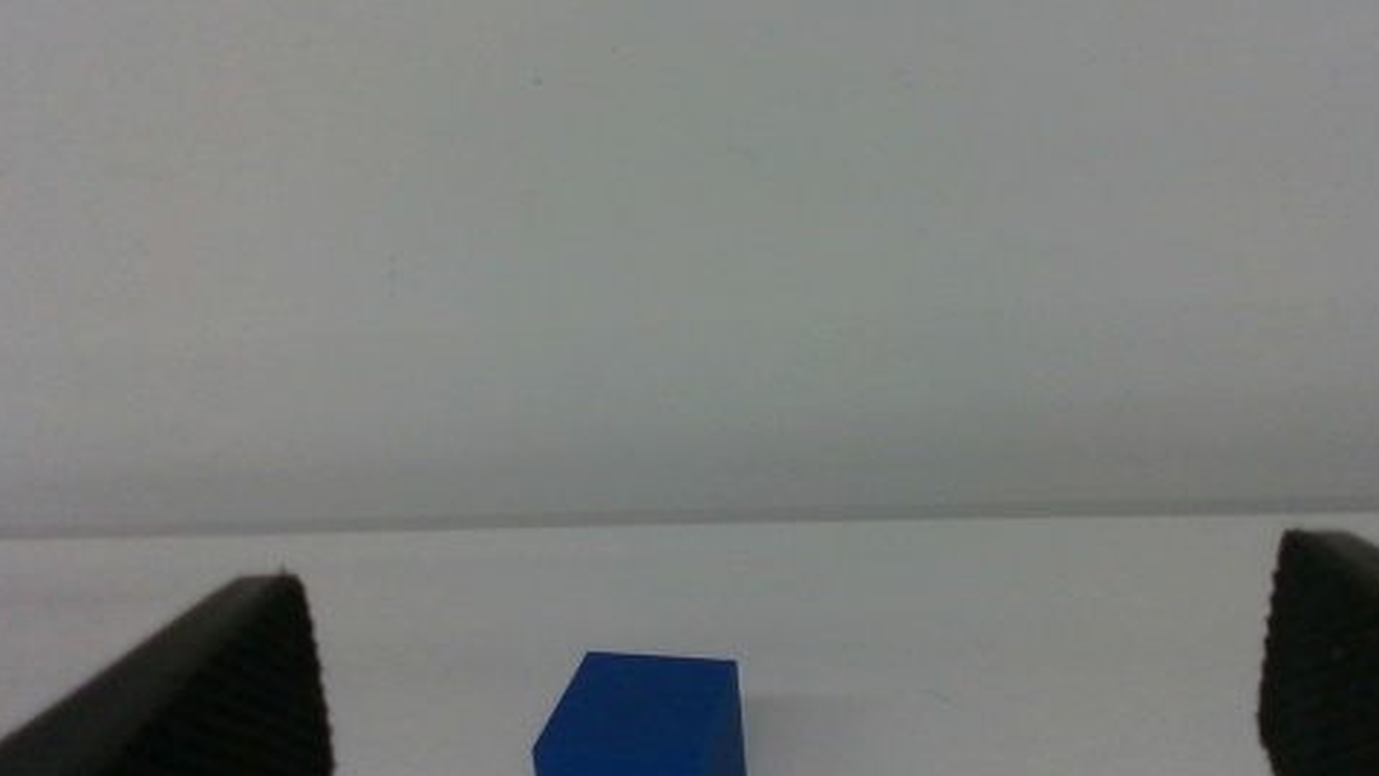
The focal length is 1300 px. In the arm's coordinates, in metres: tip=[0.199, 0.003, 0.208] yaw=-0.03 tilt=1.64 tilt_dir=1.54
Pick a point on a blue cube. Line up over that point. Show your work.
Blue cube: pixel (644, 745)
Where the gripper would land: below the image
Gap right in the image ≈ -0.043 m
Gap up in the image ≈ 0.222 m
Image right, in the arm's axes = (cos(yaw), sin(yaw)) = (cos(-0.03), sin(-0.03)) = (1.000, -0.030)
Image up, in the arm's axes = (-sin(yaw), cos(yaw)) = (0.030, 1.000)
Move = gap right × image right + gap up × image up = -0.043 × (1.000, -0.030) + 0.222 × (0.030, 1.000) = (-0.036, 0.223) m
Target = tip + move = (0.199, 0.003) + (-0.036, 0.223) = (0.163, 0.226) m
Distance to move = √((-0.036)² + 0.223²) = 0.226 m
Already lined up (within 0.02 m)? 0.226 ≥ 0.02, so no
